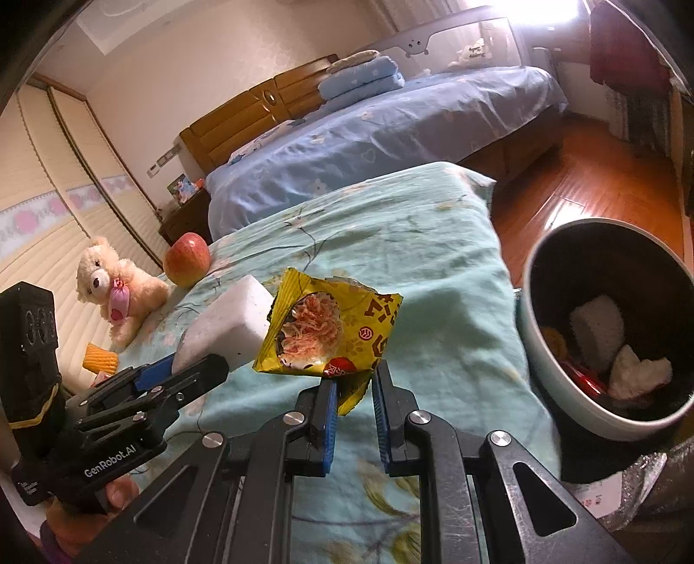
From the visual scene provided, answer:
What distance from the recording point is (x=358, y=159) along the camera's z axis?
1.802 ft

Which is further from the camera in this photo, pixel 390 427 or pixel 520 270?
pixel 520 270

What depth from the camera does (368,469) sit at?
0.12 m

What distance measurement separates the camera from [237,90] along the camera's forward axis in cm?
173.7

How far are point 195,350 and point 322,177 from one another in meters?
0.49

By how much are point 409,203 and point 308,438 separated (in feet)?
0.84

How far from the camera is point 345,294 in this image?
0.365 feet

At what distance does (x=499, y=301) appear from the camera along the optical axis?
5.91 inches

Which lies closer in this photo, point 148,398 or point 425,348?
point 148,398

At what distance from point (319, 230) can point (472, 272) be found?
0.20m

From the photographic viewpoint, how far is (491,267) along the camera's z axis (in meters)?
0.17

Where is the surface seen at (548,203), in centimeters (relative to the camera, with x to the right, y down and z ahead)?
(80.3, -38.4, 82.4)

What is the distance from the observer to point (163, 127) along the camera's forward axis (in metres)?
1.57

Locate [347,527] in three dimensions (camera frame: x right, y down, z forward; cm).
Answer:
(-0.2, 11.7, 9.9)

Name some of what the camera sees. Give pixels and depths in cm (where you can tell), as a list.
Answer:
- round trash bin (560,378): 11.6 cm
- yellow snack wrapper (330,332): 10.2 cm
- yellow corn-like toy (101,358)
- cream teddy bear (115,286)

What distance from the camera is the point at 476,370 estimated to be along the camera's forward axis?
128mm

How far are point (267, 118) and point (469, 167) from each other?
2.07 meters
